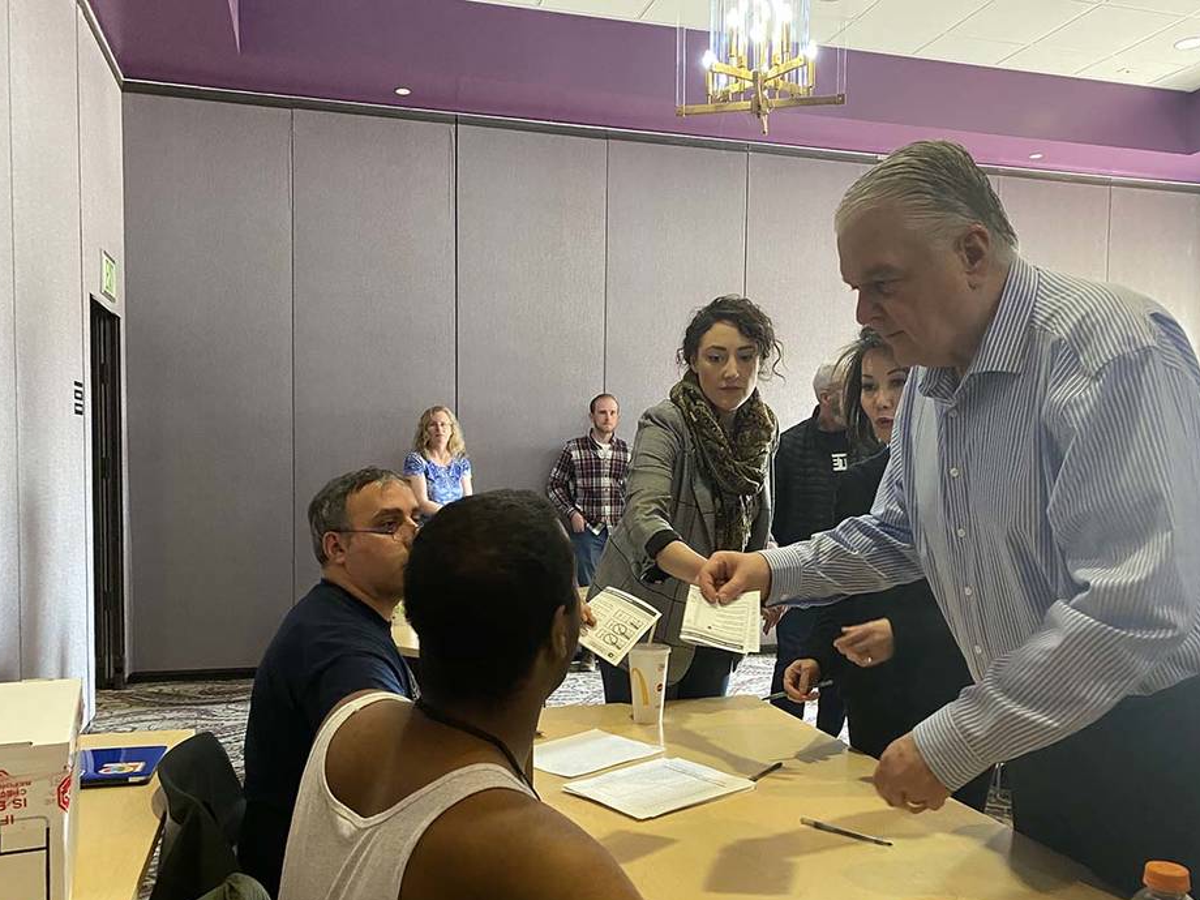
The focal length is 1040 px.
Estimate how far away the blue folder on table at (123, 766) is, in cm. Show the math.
Endpoints: (79, 756), (166, 753)
Actual size ≈ 16.9 cm
Size in pixels = √((166 - 79)² + (756 - 753)²) = 87 px
Distance from the camera = focal length × actual size / size in pixels = 1040 × 16.9 / 87 = 202.0 cm
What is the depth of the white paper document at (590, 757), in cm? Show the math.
Endpoints: (536, 770), (646, 743)
Actual size ≈ 21.1 cm
Size in pixels = √((646 - 536)² + (770 - 743)²) = 113 px
Distance from the camera = focal length × actual size / size in pixels = 1040 × 21.1 / 113 = 194.2 cm
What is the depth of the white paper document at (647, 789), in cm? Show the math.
Endpoints: (563, 789), (754, 783)
Actual size ≈ 32.1 cm
Size in pixels = √((754 - 563)² + (789 - 783)²) = 191 px
Distance from the camera = focal length × actual size / size in pixels = 1040 × 32.1 / 191 = 174.8 cm
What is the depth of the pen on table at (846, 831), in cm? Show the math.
Endpoints: (800, 820), (893, 845)
Actual size ≈ 14.5 cm
Size in pixels = √((893 - 800)² + (845 - 820)²) = 96 px
Distance from the camera = focal length × actual size / size in pixels = 1040 × 14.5 / 96 = 157.1 cm
